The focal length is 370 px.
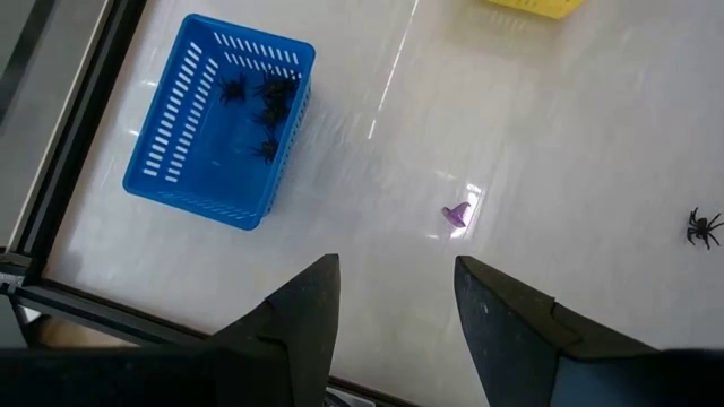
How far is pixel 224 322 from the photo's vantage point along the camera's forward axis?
32.3cm

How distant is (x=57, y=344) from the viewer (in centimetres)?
32.9

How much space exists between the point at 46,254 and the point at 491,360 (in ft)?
1.35

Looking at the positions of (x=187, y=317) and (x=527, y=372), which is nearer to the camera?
(x=527, y=372)

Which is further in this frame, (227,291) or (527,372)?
(227,291)

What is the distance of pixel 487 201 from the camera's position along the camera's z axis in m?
0.32

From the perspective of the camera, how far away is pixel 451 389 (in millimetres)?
308

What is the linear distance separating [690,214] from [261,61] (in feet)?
1.29

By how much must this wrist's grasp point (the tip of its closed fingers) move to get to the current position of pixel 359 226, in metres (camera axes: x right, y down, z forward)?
(-0.016, -0.002, 0.217)

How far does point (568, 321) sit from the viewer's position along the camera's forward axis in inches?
2.62

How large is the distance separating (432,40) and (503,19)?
0.226 ft

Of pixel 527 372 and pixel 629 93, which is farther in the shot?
pixel 629 93

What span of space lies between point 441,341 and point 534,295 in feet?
0.84

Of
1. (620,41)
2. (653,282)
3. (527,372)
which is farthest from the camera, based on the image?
(620,41)

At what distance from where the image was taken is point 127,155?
345 millimetres

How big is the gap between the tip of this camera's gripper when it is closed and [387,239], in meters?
0.21

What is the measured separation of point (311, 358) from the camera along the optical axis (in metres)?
0.07

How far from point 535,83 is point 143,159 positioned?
0.34 meters

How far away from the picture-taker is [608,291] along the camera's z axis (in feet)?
1.02

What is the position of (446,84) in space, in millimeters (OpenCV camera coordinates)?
(74, -113, 336)

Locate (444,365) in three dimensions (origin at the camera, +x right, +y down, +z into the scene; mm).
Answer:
(67, 135, 310)

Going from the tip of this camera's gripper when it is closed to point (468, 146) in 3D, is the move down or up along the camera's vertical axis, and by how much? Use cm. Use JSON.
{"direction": "up", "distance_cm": 7.4}

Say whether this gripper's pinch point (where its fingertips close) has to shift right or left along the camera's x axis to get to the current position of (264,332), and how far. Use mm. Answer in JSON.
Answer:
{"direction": "left", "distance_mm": 27}

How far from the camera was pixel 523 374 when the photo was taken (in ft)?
0.23

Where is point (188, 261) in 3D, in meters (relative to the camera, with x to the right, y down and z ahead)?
(-0.160, 0.049, 0.331)

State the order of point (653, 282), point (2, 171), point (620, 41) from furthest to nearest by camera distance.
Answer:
point (2, 171) > point (620, 41) > point (653, 282)

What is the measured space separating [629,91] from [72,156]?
51.3cm
